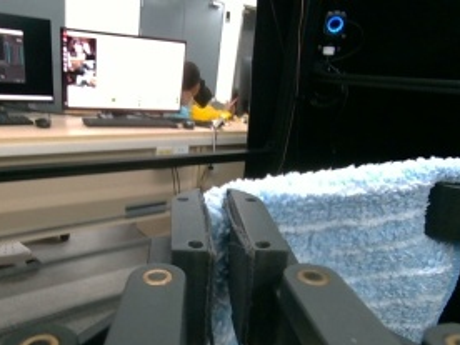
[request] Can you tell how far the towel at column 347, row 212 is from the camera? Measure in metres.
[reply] 0.136 metres
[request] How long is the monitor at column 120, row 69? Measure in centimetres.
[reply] 59.0 centimetres
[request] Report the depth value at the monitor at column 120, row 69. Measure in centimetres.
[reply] 172.2 centimetres
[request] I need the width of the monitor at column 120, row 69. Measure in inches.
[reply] 13.8 inches
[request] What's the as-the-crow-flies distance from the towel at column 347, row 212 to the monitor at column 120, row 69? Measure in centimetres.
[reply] 173.9 centimetres
